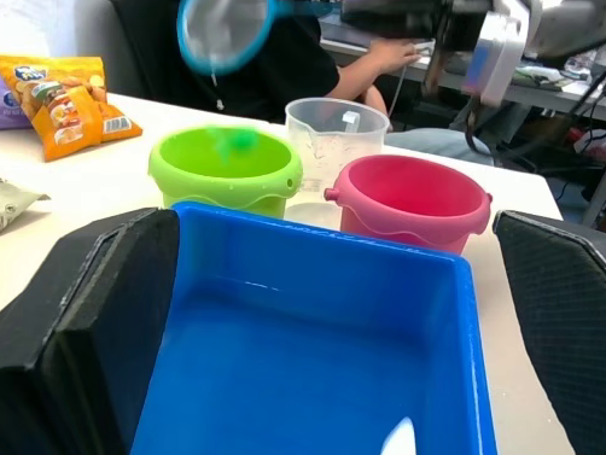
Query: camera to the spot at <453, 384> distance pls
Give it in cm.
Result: The camera is 22.0 cm from the spot at <453, 384>.
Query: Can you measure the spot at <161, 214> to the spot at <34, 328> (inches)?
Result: About 1.3 in, straight-line.
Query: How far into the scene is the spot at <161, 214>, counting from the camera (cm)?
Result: Roughly 8.7 cm.
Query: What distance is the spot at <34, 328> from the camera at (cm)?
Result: Depth: 5.7 cm.
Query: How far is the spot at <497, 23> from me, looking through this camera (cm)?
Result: I'd estimate 33.7 cm.
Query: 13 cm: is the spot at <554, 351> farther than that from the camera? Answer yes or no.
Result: No.
